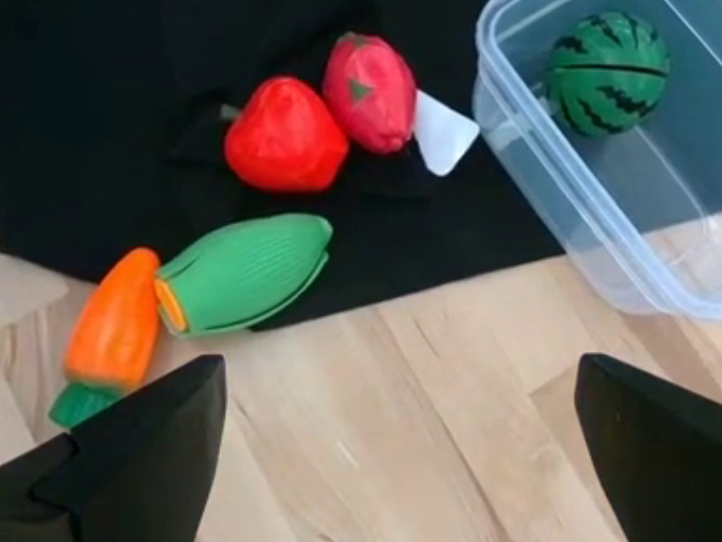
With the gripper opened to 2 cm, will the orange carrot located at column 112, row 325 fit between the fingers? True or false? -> False.
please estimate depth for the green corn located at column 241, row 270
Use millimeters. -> Approx. 281 mm.
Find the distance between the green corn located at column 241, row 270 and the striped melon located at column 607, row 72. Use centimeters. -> Approx. 20 cm.
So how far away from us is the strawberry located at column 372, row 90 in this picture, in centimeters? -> Approx. 30 cm.
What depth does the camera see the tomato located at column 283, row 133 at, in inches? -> Approx. 12 in.
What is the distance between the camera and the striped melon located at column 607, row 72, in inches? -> Approx. 12 in.
